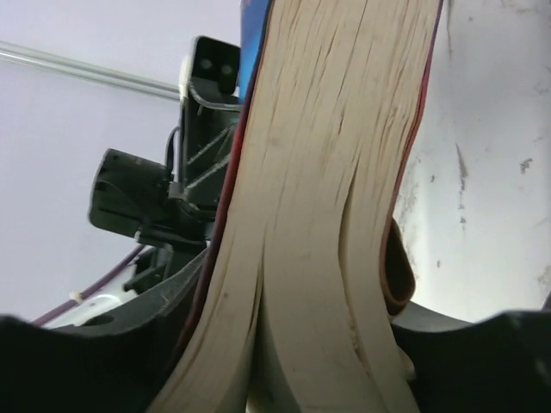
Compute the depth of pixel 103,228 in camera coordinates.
30.0 cm
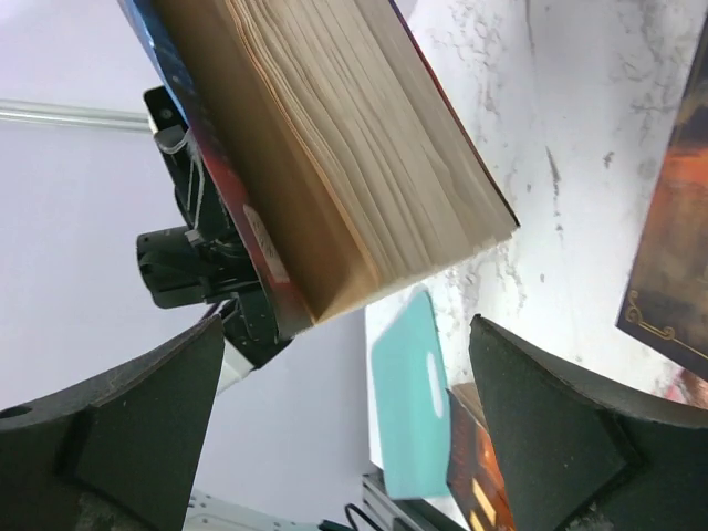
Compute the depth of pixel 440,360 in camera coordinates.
52.7 cm
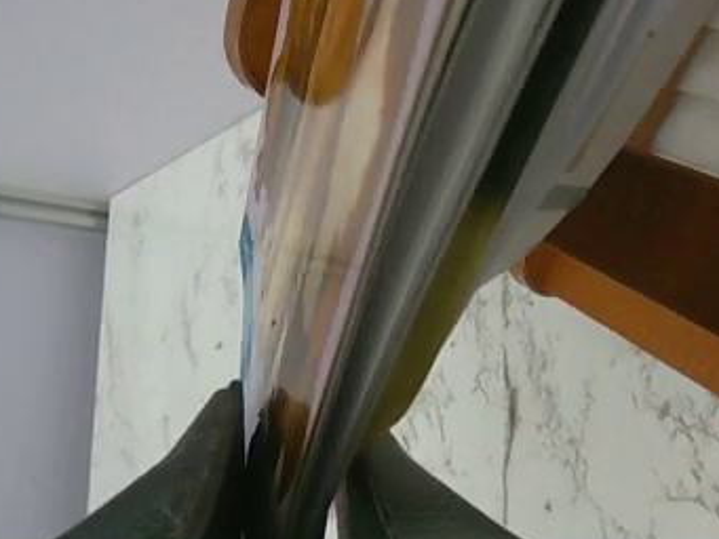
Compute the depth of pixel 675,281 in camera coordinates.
29.4 cm
